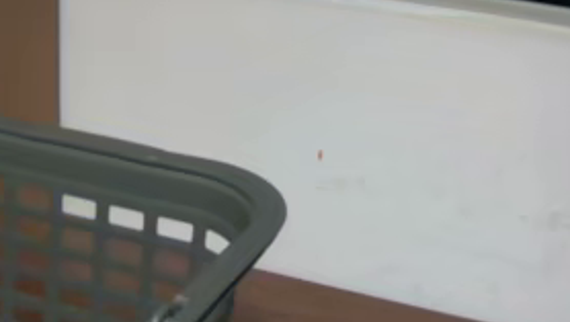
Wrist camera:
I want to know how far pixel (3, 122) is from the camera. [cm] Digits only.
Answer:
49.1
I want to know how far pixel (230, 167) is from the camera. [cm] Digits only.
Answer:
44.4
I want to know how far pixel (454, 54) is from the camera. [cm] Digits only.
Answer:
70.4
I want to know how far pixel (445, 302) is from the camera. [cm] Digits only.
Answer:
79.8
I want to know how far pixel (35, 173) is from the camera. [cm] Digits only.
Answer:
48.0
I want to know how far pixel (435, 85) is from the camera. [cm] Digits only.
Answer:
72.1
